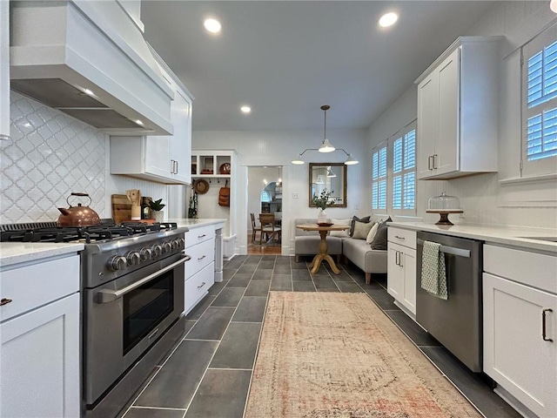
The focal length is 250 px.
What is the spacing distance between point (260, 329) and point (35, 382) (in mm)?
1487

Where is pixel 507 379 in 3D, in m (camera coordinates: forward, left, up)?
(1.24, -1.14, -0.85)

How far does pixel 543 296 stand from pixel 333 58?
2.85 m

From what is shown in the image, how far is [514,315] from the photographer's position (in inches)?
47.6

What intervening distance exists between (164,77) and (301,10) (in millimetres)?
1363

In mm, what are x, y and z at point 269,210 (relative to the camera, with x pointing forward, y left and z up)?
(10453, 384, -55)

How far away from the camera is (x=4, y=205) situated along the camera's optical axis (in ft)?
4.34

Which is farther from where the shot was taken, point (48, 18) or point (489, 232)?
point (489, 232)

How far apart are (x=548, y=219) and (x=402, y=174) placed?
2.39m

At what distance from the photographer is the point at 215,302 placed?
272 cm

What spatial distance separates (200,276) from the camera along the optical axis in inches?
101

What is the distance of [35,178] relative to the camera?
58.7 inches

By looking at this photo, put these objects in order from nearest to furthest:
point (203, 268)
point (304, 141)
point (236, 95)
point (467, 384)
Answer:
1. point (467, 384)
2. point (203, 268)
3. point (236, 95)
4. point (304, 141)

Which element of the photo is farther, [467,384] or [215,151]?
[215,151]

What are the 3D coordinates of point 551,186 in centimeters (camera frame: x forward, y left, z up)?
(164, -180, 15)

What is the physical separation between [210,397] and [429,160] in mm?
2699

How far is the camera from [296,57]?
9.48 feet

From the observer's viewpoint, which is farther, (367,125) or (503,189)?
(367,125)

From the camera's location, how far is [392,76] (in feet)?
10.9

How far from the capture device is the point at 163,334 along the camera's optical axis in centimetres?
170

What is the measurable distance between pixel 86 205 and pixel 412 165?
3.90 meters

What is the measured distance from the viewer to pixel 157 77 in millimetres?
1887

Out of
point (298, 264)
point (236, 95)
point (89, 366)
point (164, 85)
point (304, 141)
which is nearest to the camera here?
point (89, 366)
